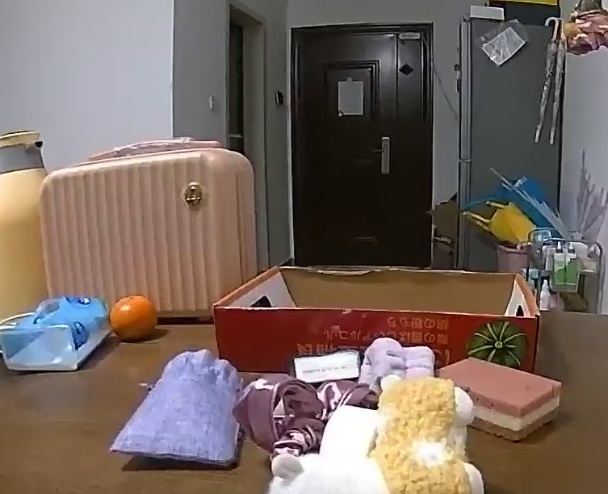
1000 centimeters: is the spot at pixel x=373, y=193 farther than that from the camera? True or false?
False.
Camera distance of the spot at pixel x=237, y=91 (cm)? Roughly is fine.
It's about 427 centimeters away.
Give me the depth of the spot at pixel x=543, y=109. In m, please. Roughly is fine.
Estimated at 3.08 meters.
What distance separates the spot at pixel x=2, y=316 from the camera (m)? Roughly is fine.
I'd say 0.90 meters.
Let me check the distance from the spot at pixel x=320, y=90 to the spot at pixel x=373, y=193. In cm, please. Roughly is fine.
approx 101 centimeters
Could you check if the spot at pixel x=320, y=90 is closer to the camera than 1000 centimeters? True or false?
True.
